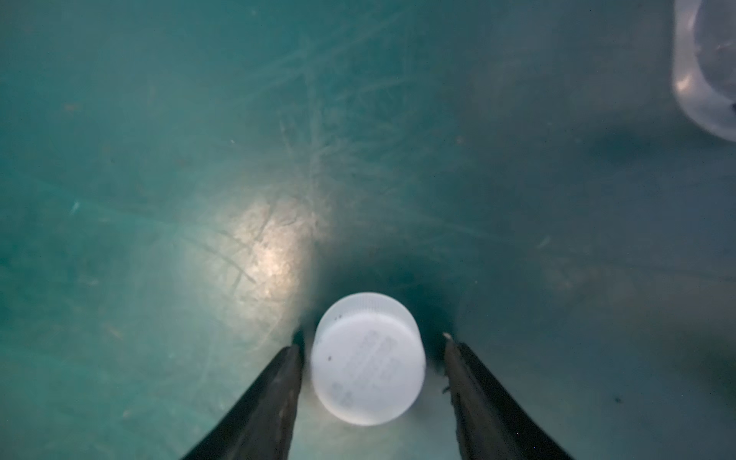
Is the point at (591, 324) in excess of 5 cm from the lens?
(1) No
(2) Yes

2

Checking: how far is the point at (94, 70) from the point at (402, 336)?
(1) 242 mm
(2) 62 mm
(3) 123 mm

3

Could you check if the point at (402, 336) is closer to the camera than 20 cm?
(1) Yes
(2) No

1

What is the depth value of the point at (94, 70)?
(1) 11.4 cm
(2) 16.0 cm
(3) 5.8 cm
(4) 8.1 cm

4

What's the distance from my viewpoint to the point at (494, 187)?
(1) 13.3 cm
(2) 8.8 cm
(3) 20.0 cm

2

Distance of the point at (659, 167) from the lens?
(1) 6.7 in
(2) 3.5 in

2

